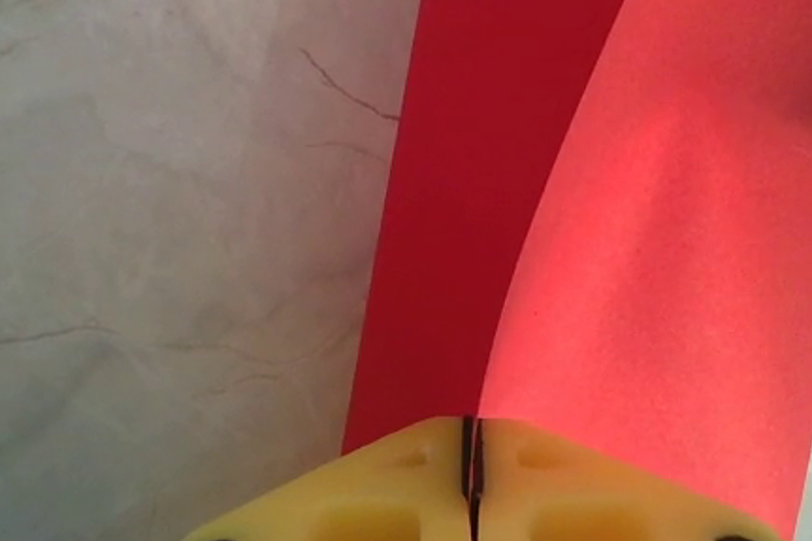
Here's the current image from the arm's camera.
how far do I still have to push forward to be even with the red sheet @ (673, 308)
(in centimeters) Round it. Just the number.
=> 4
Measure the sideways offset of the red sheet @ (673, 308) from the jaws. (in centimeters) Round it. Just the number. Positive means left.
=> -4
